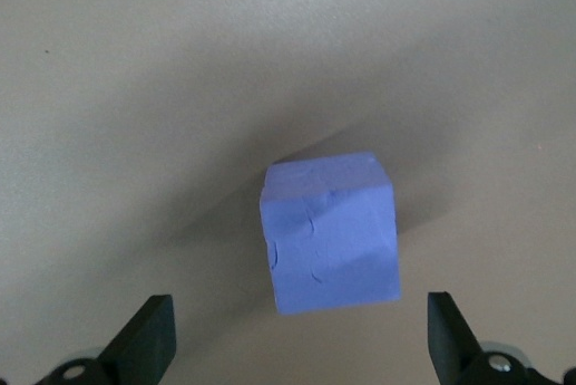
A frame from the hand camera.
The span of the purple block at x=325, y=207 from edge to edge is 0.06 m.
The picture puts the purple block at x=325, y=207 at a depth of 0.19 m.
